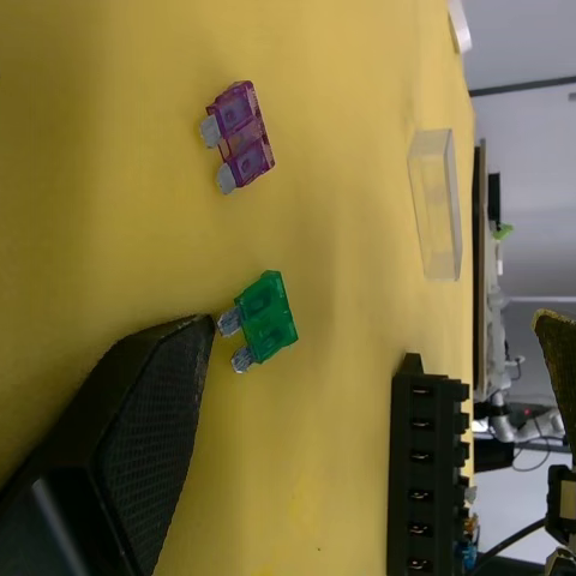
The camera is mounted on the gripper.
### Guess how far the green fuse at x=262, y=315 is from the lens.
4.2 in from the camera.

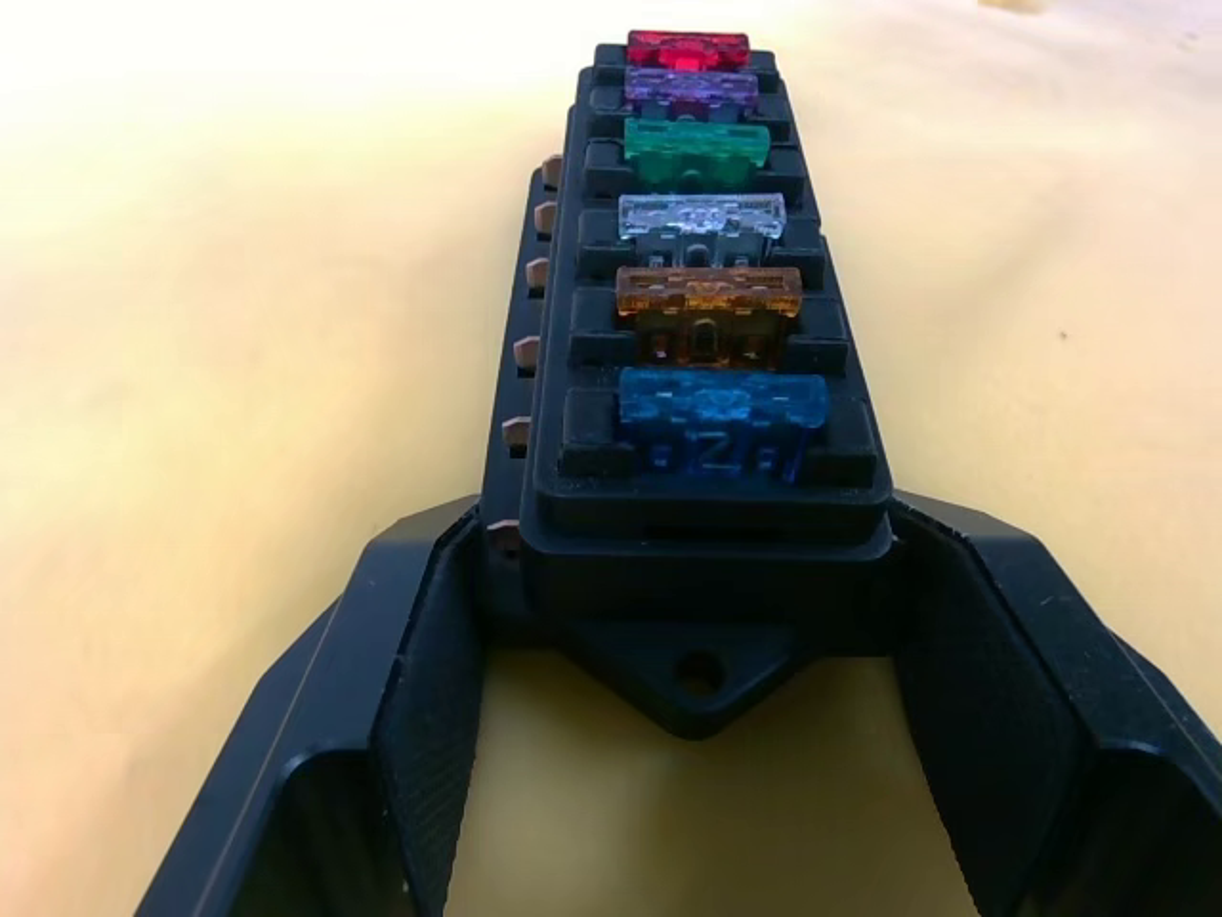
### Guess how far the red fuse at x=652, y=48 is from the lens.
5.5 in from the camera.

